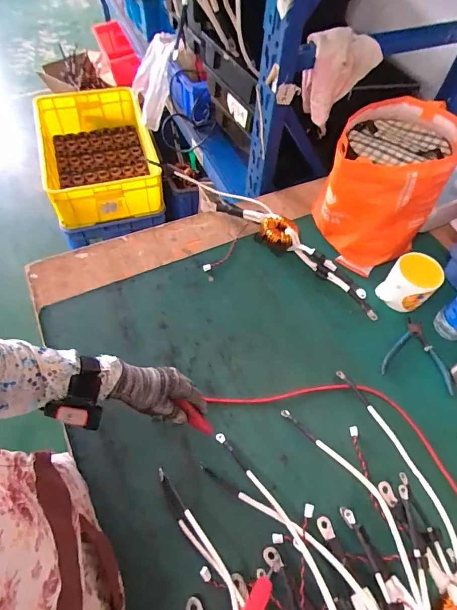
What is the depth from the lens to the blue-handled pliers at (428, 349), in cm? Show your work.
Edges: (380, 365), (453, 387)
Physical span parallel to the image plane ≈ 14.0 cm
Apparent span = √((453 − 380)² + (387 − 365)²) = 76 px
Focal length ≈ 380 px
Depth = focal length × physical span / apparent span = 380 × 14.0 / 76 = 70.0 cm
